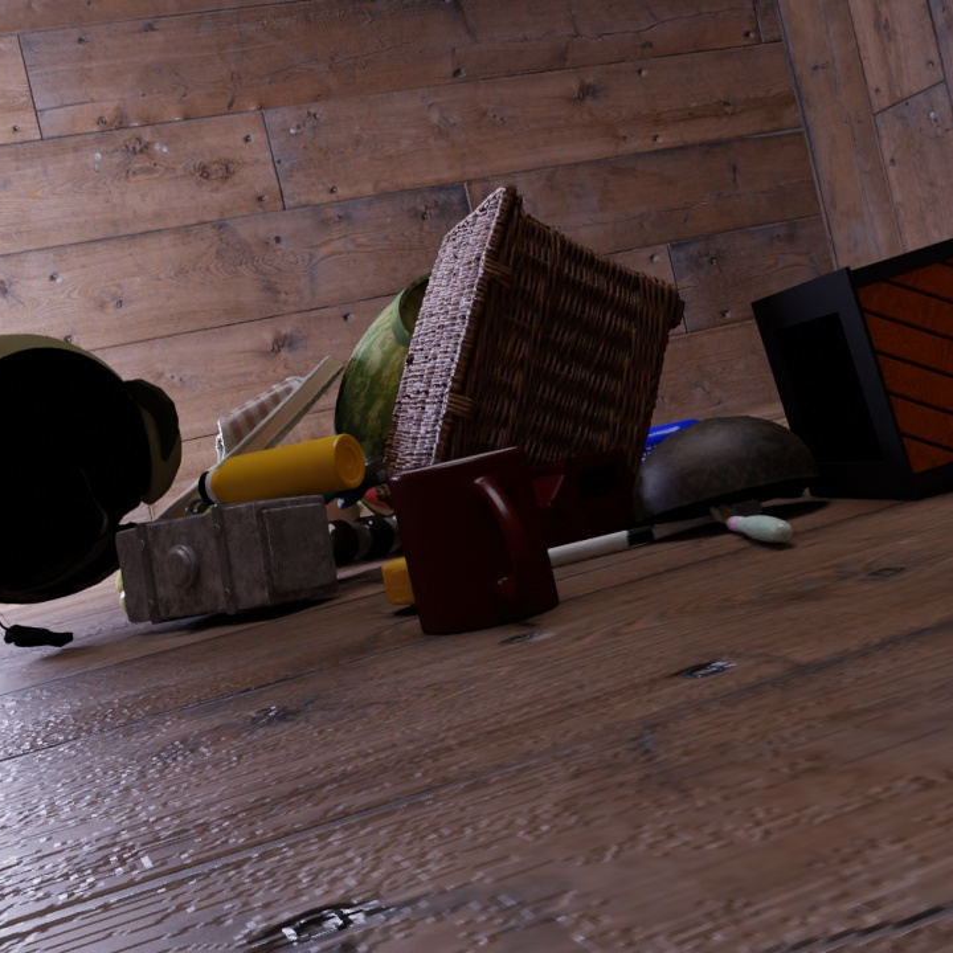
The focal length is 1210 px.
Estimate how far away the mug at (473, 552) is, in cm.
61.6
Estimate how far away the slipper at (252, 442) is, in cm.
114.2
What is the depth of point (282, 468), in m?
0.948
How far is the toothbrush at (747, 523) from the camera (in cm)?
70.4
